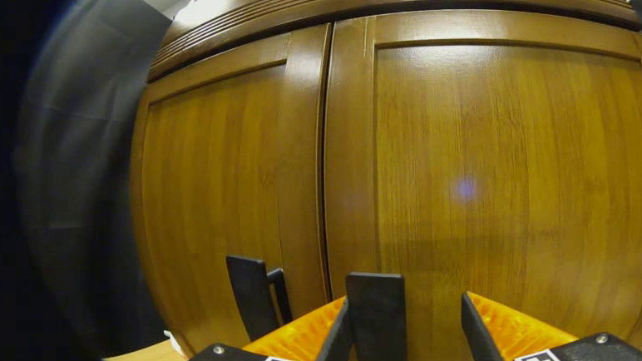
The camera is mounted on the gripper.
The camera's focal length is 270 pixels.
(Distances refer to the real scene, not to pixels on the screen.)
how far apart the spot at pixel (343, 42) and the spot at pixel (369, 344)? 22.7 cm.
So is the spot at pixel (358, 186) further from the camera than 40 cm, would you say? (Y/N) N.
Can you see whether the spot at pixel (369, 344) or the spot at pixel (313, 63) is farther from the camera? The spot at pixel (313, 63).
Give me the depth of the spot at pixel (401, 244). 15.0 cm.
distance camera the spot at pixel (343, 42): 16.9 cm.
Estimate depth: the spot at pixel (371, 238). 15.7 cm.
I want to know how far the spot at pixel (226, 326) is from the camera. 21.8 cm.
